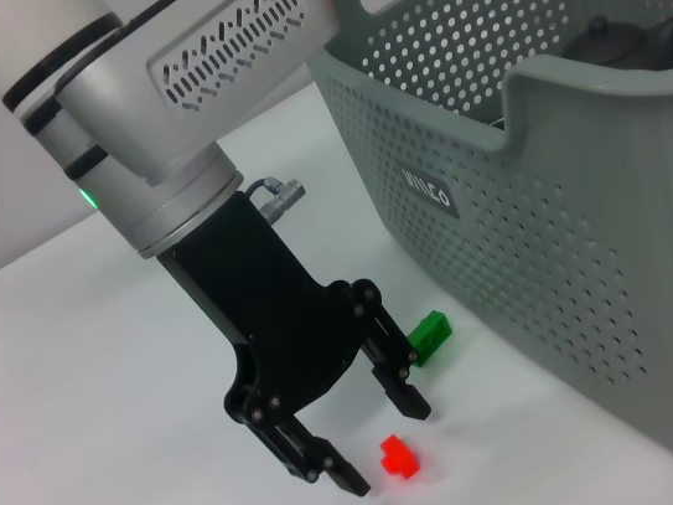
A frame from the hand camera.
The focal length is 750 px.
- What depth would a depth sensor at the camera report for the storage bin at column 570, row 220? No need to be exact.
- 27 cm
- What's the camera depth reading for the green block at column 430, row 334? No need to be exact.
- 43 cm
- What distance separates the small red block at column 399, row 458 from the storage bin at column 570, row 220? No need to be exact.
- 16 cm
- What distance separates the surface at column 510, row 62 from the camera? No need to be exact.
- 57 cm
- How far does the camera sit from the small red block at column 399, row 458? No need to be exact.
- 37 cm
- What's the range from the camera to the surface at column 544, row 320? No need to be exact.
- 34 cm
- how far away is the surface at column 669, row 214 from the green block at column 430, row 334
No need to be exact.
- 21 cm
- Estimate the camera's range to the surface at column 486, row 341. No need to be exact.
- 42 cm
